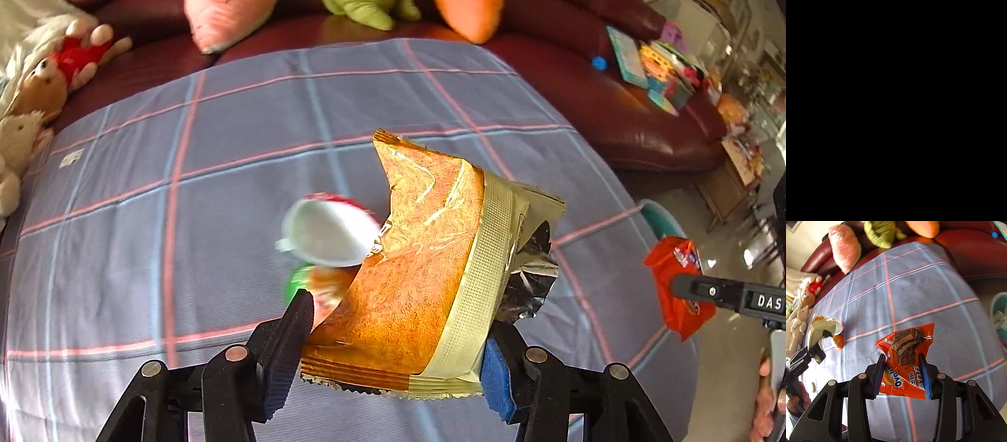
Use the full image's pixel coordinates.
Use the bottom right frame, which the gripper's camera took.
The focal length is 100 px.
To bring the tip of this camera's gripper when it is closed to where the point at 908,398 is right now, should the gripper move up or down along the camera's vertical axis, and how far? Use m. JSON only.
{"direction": "down", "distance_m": 0.096}

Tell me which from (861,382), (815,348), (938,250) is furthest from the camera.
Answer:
(938,250)

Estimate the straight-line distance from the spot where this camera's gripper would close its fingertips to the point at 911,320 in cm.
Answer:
12.1

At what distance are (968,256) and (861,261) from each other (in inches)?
28.86

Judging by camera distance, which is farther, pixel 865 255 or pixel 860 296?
pixel 865 255

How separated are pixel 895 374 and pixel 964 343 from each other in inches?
5.76

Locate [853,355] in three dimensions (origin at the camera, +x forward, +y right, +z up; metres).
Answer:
(0.268, -0.120, -0.067)

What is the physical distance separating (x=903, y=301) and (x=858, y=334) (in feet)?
0.511

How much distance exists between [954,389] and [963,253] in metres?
0.584

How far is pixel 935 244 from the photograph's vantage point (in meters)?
0.360

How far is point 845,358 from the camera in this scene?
27.9 centimetres

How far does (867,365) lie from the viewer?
0.780 ft

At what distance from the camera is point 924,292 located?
242 millimetres

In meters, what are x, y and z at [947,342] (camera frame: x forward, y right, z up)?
(0.182, 0.097, -0.021)

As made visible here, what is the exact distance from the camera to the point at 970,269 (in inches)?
13.04

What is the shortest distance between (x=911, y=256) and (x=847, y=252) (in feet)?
2.111

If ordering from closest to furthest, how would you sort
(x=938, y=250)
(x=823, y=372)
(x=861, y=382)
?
1. (x=861, y=382)
2. (x=823, y=372)
3. (x=938, y=250)

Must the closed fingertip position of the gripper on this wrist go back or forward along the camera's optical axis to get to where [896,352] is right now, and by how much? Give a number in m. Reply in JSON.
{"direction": "back", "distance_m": 0.024}

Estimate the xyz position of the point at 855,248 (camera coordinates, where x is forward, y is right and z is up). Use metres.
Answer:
(0.612, -0.351, 0.679)

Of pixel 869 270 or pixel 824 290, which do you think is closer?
pixel 869 270

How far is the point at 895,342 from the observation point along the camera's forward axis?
109 mm

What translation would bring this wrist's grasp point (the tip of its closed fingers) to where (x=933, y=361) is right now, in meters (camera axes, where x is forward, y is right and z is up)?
(0.052, 0.061, -0.021)

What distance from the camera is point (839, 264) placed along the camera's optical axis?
2.208 feet

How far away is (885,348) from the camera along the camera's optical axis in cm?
11.5

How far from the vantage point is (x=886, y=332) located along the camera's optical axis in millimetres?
248

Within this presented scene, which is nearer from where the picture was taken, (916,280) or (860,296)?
(916,280)

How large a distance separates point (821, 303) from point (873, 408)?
68.1 cm
